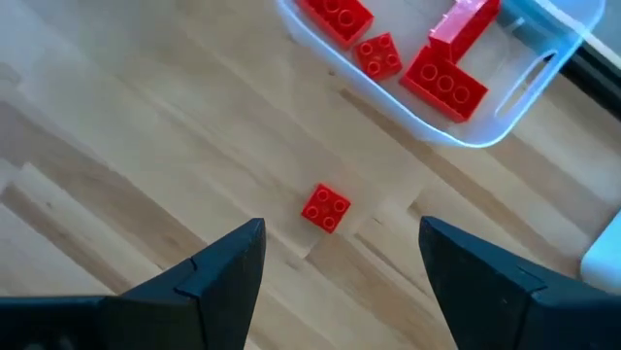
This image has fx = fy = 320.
Q1. What width must the gripper clear to close on the square red block at 375,53? Use mm. A rough figure will do.
A1. 31

